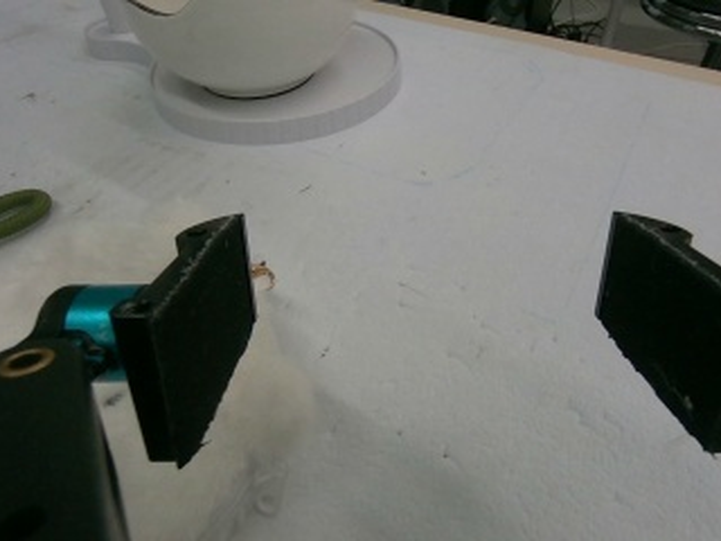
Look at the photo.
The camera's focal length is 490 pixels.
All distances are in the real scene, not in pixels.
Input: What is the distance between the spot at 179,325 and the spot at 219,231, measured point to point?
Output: 25 millimetres
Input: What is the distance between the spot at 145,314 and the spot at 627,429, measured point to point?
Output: 151 millimetres
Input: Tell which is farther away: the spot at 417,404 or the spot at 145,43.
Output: the spot at 145,43
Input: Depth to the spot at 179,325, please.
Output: 81 millimetres
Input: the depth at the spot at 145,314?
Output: 74 millimetres
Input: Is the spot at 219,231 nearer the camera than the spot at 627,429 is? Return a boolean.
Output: true
